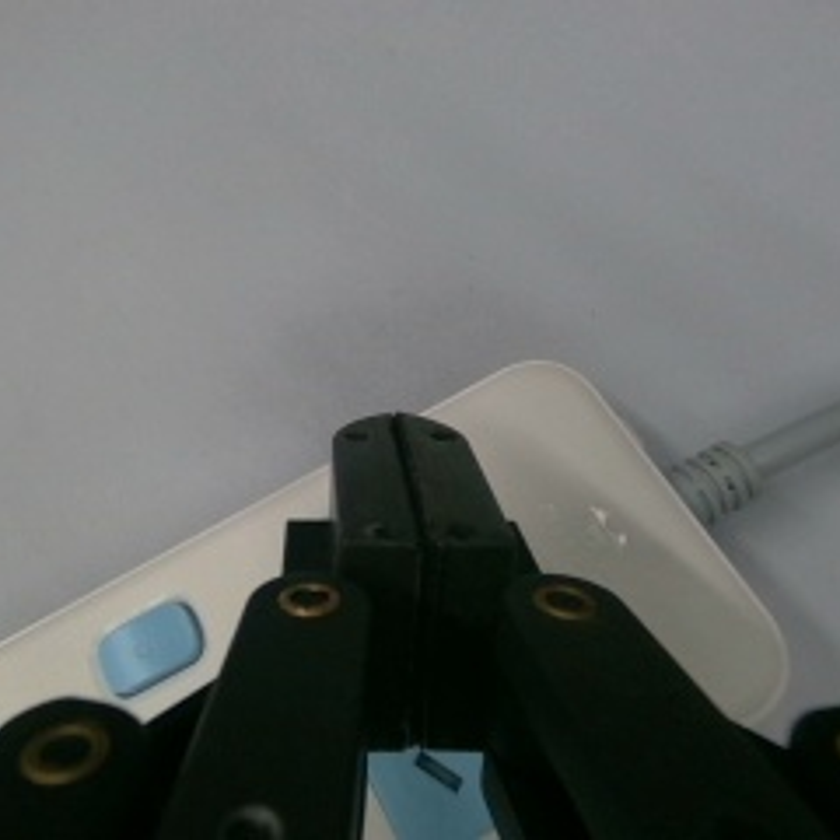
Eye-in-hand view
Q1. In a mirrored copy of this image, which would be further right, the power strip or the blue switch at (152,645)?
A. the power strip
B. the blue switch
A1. B.

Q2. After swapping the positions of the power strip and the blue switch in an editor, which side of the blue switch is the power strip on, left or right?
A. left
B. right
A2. A.

